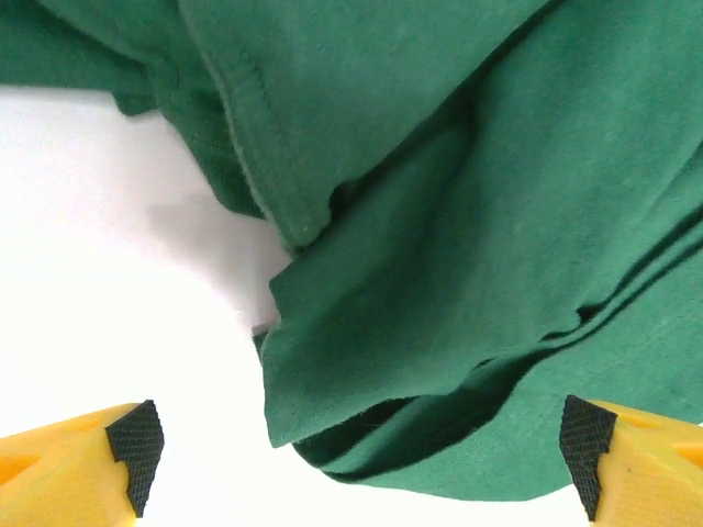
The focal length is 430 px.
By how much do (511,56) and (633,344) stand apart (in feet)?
0.340

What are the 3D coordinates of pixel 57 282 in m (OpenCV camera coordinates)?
(-0.094, 0.006, 0.136)

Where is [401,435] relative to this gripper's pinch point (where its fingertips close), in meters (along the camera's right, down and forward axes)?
(0.016, 0.027, 0.060)

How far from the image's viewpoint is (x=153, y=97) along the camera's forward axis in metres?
0.134

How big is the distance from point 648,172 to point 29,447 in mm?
155

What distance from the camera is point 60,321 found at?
13.8 cm

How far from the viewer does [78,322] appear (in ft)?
0.456

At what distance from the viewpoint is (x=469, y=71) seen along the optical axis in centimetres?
11.1

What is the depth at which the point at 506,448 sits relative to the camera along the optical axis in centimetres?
14.9

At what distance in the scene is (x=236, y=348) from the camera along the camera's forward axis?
6.14 inches

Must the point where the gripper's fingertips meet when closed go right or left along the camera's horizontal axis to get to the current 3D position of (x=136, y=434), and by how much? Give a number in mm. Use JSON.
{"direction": "left", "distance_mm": 44}

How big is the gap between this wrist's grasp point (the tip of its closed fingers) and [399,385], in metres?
0.030

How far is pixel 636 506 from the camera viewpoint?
70mm

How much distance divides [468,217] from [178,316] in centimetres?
10.2

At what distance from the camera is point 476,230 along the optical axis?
0.113m

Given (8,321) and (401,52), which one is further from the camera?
(8,321)

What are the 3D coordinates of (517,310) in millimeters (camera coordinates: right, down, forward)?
(45, 13, 117)

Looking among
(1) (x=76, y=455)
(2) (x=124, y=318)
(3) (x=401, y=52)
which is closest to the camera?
(1) (x=76, y=455)

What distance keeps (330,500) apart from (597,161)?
6.13 inches

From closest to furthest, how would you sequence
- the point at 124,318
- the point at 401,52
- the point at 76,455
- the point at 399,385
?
the point at 76,455 → the point at 401,52 → the point at 399,385 → the point at 124,318

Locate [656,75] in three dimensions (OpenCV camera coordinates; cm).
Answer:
(8.2, -5.1, 11.5)

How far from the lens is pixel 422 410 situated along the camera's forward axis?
15.3 centimetres

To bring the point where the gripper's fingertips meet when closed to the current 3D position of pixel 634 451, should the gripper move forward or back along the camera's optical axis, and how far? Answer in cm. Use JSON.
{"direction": "back", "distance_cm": 2.3}

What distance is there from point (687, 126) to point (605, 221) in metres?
0.035

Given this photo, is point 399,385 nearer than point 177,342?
Yes

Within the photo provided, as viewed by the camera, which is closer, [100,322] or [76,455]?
[76,455]

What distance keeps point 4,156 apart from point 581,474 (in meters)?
0.174
